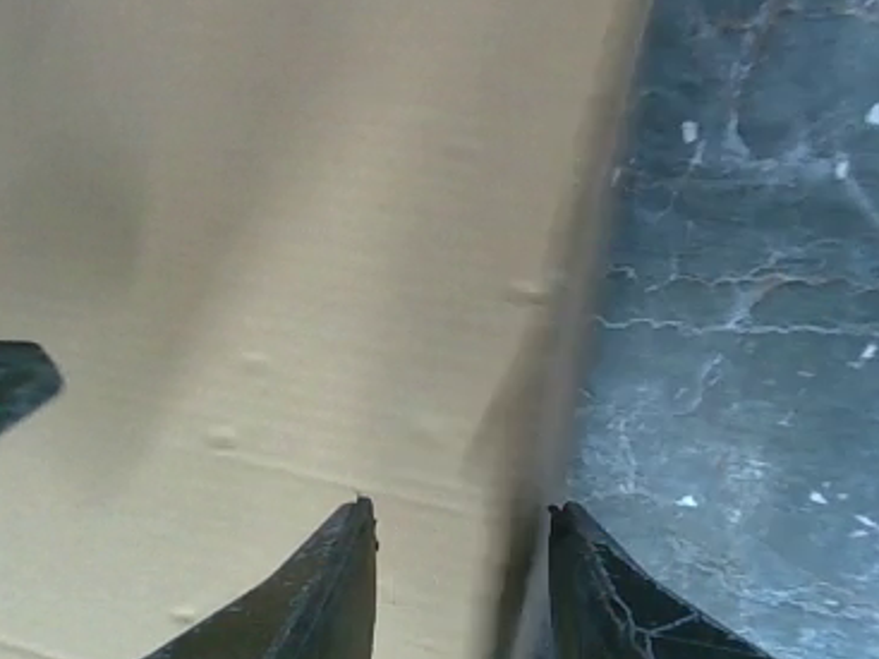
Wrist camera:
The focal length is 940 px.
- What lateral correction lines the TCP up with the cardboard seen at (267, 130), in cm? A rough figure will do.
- 4 cm to the left
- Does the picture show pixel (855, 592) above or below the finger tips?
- below
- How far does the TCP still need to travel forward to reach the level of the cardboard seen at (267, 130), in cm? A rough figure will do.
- approx. 8 cm
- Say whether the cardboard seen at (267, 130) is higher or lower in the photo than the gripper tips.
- higher
